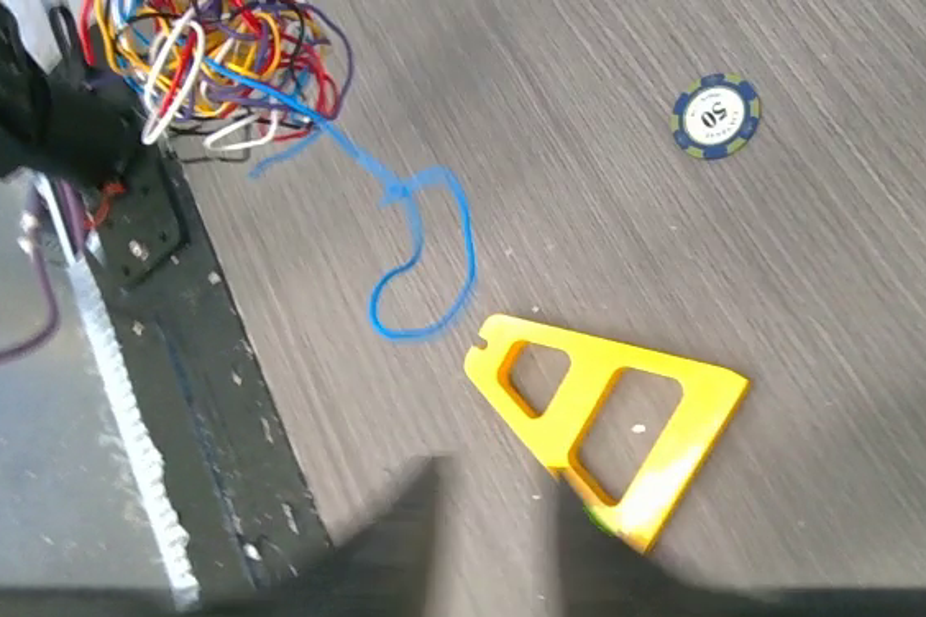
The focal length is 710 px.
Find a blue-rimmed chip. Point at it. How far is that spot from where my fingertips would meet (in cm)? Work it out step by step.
Where the fingertips would meet: at (493, 476), depth ≈ 14.9 cm
Blue-rimmed chip: at (715, 122), depth ≈ 32.8 cm
Ahead = object depth - fingertip depth = 32.8 - 14.9 = 17.9 cm
Right of the fingertips ≈ 9.9 cm
Down from the fingertips ≈ -14.4 cm
Straight-line distance = √(ahead² + right² + down²) = √(17.9² + 9.9² + (-14.4)²) = 25.0 cm
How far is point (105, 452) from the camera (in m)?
0.492
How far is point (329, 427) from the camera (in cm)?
41.5
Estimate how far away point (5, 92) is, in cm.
38.8
